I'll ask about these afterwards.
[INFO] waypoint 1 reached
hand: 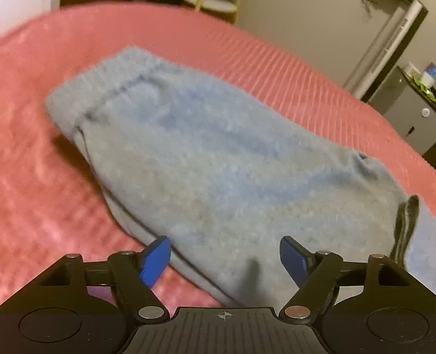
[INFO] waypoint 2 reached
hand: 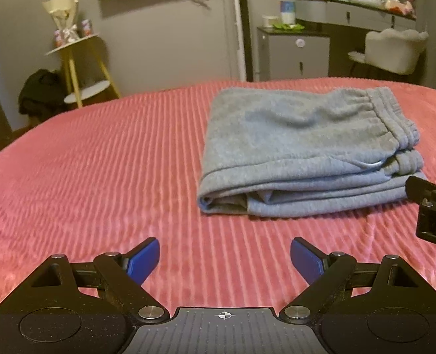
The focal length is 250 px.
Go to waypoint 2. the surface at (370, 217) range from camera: 24 centimetres
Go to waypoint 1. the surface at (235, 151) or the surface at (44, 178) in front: the surface at (44, 178)
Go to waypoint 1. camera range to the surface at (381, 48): 130 centimetres
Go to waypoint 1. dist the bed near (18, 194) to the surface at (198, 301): 18 centimetres
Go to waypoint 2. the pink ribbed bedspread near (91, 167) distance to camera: 38 centimetres
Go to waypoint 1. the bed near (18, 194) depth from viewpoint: 17 centimetres
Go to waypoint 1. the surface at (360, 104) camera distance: 49 centimetres
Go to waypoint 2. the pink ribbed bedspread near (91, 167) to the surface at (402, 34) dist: 168 centimetres
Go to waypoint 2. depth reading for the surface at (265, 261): 22 centimetres
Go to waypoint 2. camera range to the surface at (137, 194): 31 centimetres
